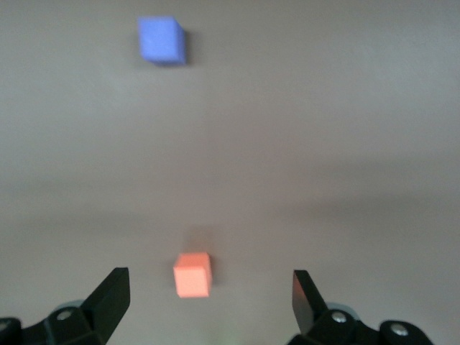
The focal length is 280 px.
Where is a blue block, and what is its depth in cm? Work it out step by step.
Location: (162, 36)
Opposite edges: (139, 41), (184, 40)
Apparent size = sqrt((184 - 139)^2 + (41 - 40)^2) = 45 px
Physical size ≈ 7.9 cm
Depth = focal length * physical size / apparent size = 280 * 7.9 / 45 = 49.2 cm
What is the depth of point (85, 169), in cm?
56.8
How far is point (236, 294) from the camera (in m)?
0.624
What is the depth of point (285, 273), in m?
0.607
